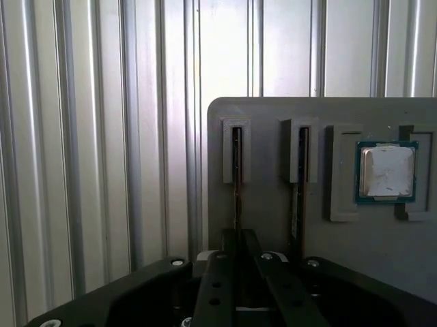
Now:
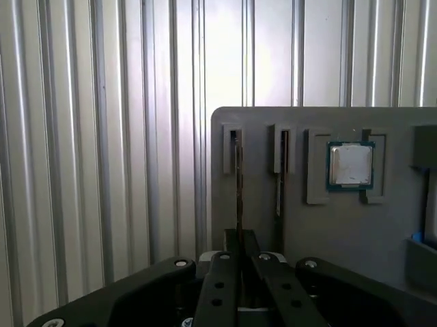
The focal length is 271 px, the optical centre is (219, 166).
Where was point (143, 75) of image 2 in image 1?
[121, 56]
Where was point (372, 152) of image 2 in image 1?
[414, 156]
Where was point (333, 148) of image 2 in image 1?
[365, 150]
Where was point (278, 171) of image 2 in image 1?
[295, 180]
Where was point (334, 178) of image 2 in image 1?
[366, 189]
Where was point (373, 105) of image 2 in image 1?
[412, 95]
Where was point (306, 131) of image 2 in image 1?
[330, 128]
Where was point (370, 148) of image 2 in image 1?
[412, 149]
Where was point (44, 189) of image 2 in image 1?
out of view
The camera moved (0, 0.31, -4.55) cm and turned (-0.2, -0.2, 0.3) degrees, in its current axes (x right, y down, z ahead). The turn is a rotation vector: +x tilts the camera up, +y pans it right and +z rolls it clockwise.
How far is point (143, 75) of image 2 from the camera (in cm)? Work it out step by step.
Same point in image 1: (121, 56)
Lens distortion: small
Without the rotation = (121, 56) rotated by (0.2, 0.2, -0.3) degrees = (121, 56)
Parallax in x = 121 - 143 = -22 px
Pixels from centre = 121 - 219 = -98 px
Depth = (focal length * move right - pixels from centre * move ahead) / parallax = (271 * 0 - (-98) * (-4.55)) / (-22) = (0 - 445.9) / (-22) = -445.9 / (-22) = 20.3 cm
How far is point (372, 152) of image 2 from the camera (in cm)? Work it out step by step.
Same point in image 1: (414, 156)
Lens distortion: small
Without the rotation = (414, 156) rotated by (0.2, 0.2, -0.3) degrees = (415, 154)
Parallax in x = 415 - 372 = 43 px
Pixels from centre = 415 - 219 = 196 px
Depth = (focal length * move right - pixels from centre * move ahead) / parallax = (271 * 0 - 196 * (-4.55)) / 43 = (0 - (-891.8)) / 43 = 891.8 / 43 = 20.7 cm
